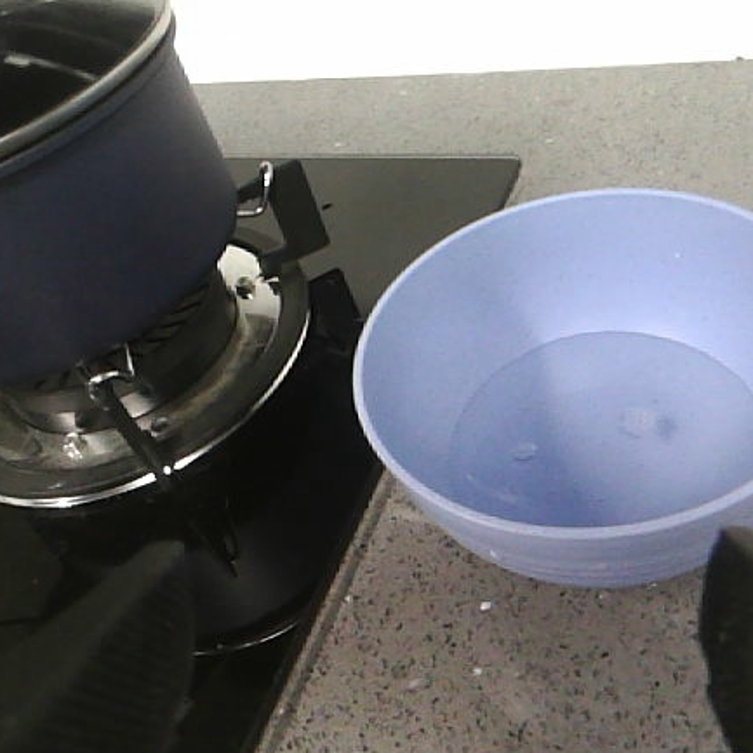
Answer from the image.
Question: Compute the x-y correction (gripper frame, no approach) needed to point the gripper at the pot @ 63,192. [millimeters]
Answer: Left: 124 mm; up: 26 mm

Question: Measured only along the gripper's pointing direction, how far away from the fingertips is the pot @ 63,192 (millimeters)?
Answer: 180 mm

